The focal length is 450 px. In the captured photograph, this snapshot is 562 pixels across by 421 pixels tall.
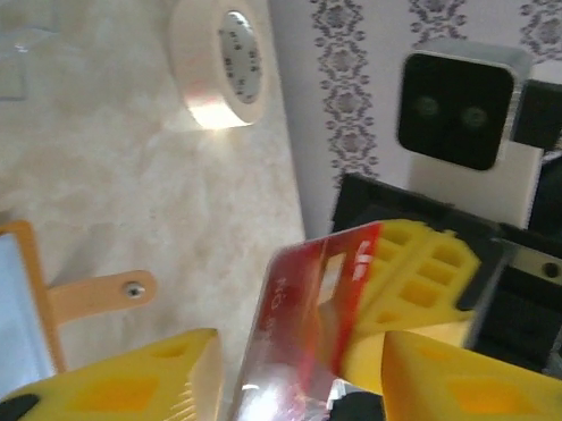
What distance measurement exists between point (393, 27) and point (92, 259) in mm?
492

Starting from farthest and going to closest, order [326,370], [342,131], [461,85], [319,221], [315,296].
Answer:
[319,221] > [342,131] > [461,85] > [326,370] > [315,296]

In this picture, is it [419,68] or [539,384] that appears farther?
[419,68]

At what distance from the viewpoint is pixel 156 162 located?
12.86 inches

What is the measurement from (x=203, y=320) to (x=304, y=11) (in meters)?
0.443

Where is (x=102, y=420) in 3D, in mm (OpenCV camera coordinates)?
(-23, 28, 60)

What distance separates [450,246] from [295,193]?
18.72 inches

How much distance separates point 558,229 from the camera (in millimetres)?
218

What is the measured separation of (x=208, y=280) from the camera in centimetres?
39.2

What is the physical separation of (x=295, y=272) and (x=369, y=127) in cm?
58.4

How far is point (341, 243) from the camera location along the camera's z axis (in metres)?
0.096

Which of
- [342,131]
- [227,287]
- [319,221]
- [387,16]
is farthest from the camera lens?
[319,221]

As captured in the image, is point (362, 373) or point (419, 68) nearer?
point (362, 373)

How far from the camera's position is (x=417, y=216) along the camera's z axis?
17.5 cm

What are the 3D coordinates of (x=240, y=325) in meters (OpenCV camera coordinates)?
(-0.040, 0.112, 0.444)

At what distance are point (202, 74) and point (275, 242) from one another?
252mm

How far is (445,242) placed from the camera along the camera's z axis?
6.08 inches

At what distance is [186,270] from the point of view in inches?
14.12

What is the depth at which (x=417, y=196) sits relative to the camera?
183mm

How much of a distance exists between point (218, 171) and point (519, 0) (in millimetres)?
431

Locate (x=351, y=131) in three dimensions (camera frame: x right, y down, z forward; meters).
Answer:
(0.104, -0.117, 0.649)

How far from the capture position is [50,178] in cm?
23.8

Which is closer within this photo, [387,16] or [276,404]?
[276,404]
